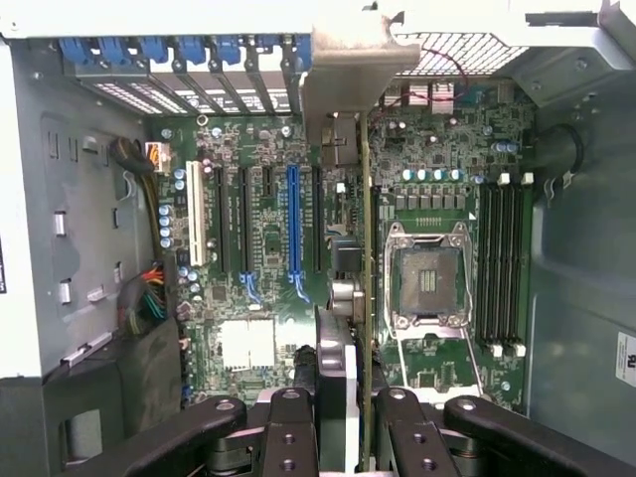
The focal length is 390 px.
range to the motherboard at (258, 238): 33.6 cm
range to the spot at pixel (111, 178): 27.2 cm
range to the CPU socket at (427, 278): 34.1 cm
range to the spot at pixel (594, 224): 26.2 cm
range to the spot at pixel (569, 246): 29.1 cm
